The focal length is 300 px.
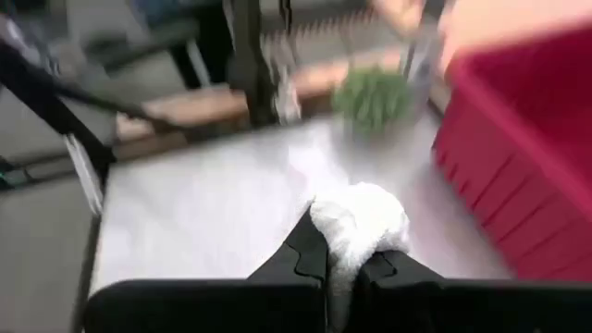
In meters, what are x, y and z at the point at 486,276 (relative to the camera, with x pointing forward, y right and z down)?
(0.457, 0.289, 0.166)

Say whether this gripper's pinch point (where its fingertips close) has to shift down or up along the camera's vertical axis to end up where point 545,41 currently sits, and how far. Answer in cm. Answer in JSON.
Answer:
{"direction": "up", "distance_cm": 20.4}

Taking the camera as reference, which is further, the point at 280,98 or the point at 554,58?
the point at 280,98

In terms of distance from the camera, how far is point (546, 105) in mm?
547

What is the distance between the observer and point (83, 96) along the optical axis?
54.1 cm

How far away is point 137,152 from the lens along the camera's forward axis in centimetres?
67.4

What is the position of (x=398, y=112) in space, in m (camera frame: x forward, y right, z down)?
(0.548, 0.184, -0.102)

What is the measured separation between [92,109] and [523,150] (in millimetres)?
683

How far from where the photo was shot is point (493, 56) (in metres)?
0.430

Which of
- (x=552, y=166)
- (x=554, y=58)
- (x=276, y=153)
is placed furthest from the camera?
(x=276, y=153)

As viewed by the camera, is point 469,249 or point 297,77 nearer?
point 469,249

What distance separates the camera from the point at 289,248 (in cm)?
7.1

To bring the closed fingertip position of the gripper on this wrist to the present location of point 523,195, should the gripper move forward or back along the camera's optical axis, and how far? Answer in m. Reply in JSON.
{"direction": "forward", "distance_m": 0.258}

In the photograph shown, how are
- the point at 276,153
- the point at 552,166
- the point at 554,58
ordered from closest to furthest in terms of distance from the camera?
the point at 552,166 → the point at 554,58 → the point at 276,153

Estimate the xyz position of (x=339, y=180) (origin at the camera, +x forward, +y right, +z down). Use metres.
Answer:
(0.599, 0.084, 0.025)

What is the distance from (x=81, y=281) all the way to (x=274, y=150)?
1.409 ft

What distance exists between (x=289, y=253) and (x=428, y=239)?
50.1 centimetres

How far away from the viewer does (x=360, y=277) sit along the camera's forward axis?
68 millimetres

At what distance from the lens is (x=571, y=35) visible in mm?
440

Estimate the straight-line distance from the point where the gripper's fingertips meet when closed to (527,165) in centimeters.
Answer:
33.9

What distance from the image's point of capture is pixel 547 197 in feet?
1.090

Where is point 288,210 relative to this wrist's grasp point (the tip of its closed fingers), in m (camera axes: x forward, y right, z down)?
(0.461, -0.029, 0.062)

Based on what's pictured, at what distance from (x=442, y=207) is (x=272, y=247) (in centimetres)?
31.2

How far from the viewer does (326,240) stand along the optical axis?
78mm

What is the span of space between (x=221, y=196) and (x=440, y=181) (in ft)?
1.404

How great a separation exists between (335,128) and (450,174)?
265mm

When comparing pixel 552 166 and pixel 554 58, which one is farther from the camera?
pixel 554 58
